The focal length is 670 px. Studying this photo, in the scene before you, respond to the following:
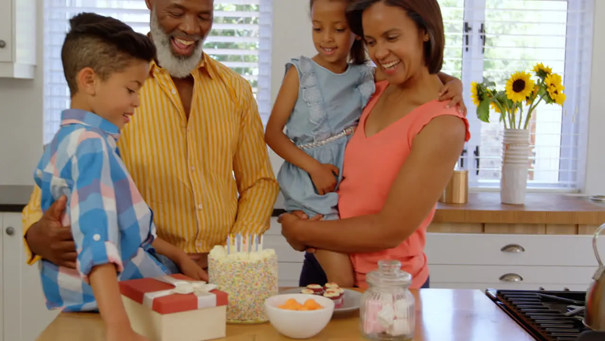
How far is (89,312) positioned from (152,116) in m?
0.60

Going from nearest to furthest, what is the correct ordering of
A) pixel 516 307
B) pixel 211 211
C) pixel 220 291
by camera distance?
pixel 220 291 < pixel 516 307 < pixel 211 211

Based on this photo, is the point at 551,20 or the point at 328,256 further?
the point at 551,20

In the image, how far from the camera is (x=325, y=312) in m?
1.31

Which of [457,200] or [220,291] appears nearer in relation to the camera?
[220,291]

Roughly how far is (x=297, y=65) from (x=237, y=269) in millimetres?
895

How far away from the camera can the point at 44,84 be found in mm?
3568

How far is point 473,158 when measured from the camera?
384 centimetres

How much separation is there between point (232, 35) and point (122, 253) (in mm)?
2479

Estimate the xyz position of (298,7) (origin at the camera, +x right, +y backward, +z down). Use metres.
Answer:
(-0.02, -3.52, -0.85)

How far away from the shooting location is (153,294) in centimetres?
127

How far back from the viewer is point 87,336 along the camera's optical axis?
4.32ft

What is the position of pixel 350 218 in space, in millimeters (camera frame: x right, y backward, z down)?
(123, -1729, 123)

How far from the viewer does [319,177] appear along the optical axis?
1.95 m

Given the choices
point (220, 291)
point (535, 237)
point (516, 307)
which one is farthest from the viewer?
point (535, 237)

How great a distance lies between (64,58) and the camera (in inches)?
56.2

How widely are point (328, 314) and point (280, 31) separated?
8.02 ft

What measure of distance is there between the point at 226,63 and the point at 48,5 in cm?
99

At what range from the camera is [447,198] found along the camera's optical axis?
324 centimetres

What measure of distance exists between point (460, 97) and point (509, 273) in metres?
1.56

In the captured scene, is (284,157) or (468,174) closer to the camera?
(284,157)

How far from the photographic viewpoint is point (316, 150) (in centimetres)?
204

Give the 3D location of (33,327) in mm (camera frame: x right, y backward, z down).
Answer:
(-1217, -3041, 712)
